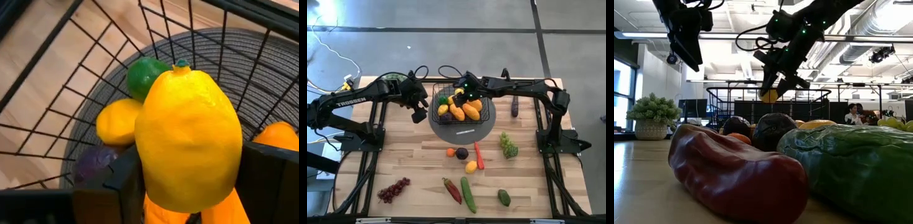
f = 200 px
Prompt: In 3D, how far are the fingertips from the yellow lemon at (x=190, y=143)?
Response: about 0.032 m

